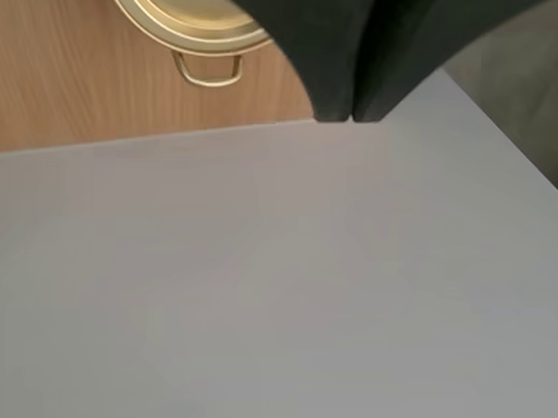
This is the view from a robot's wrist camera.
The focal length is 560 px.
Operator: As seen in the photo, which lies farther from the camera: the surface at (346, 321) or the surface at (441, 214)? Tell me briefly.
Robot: The surface at (441, 214), I'd say.
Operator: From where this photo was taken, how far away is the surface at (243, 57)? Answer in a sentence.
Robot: The camera is 53.2 cm from the surface at (243, 57).
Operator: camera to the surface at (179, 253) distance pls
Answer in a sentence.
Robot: It's roughly 46.0 cm from the lens.
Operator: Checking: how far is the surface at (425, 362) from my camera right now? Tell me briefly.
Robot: Estimated at 40.2 cm.
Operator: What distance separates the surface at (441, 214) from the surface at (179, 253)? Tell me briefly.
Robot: Best guess: 24.7 cm.
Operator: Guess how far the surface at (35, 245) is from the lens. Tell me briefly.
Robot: Depth: 45.3 cm.
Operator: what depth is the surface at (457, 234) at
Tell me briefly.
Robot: Somewhere near 50.7 cm.
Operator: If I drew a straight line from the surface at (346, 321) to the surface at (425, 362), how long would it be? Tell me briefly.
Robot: 6.6 cm or so.
